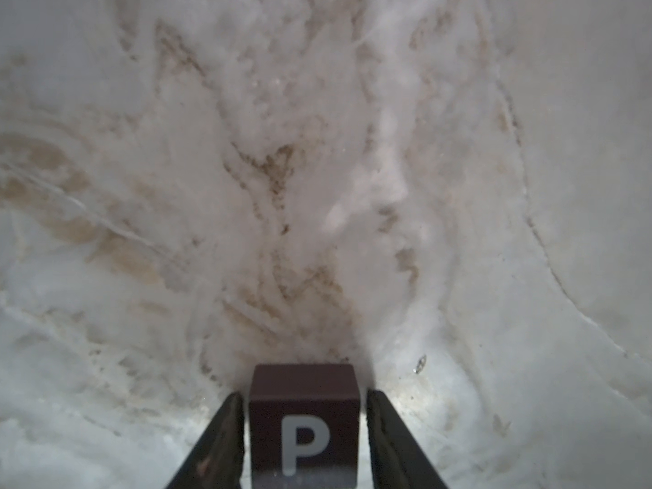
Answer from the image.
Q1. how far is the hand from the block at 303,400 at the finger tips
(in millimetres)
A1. 20mm

